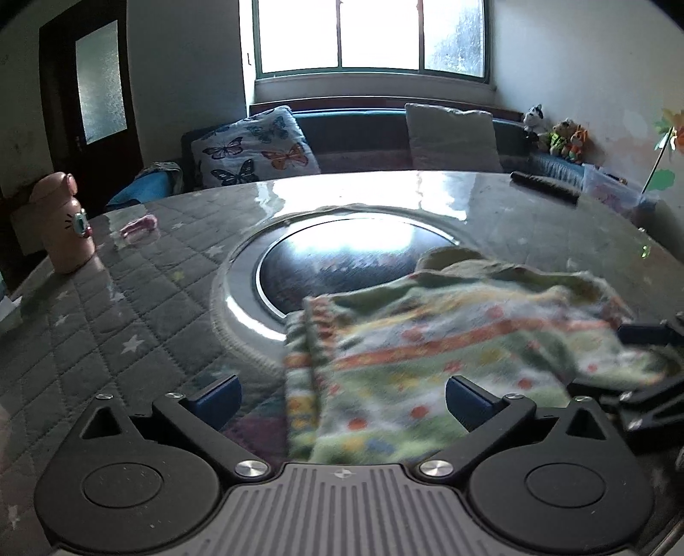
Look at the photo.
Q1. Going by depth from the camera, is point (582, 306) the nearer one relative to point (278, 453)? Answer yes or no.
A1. No.

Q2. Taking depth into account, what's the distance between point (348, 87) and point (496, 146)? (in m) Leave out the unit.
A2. 1.24

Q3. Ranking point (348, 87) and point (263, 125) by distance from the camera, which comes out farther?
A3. point (348, 87)

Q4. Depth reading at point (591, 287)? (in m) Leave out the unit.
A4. 0.25

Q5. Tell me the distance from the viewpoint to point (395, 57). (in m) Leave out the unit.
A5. 2.11

